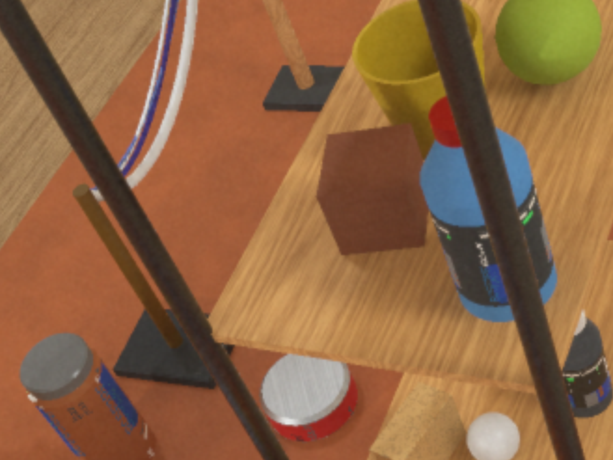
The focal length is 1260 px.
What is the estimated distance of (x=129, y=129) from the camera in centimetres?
151.2

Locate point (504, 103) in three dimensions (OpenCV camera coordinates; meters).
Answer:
(0.139, -0.089, 0.887)

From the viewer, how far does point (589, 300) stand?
1.12 meters

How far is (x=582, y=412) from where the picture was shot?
3.382 feet

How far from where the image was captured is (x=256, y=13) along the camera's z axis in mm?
1593

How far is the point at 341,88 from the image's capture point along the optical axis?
95.3cm

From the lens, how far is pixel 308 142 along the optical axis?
3.029 ft

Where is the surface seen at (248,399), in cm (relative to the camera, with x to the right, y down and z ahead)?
(-4.0, 11.8, 87.3)

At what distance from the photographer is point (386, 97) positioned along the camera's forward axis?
825 millimetres

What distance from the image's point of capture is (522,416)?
1.06m
